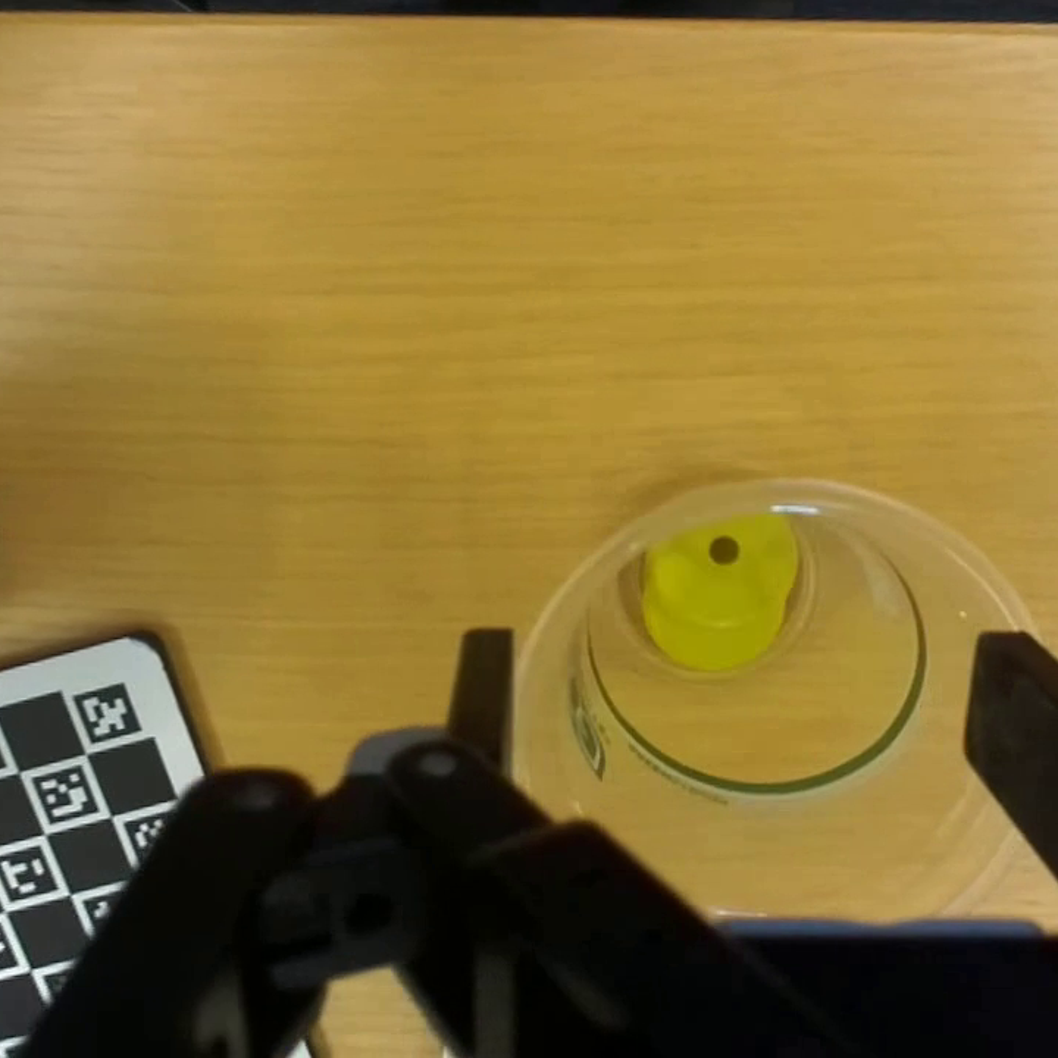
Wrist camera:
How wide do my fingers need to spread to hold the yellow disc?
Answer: 4.1 centimeters
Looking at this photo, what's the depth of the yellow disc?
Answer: 27.9 centimeters
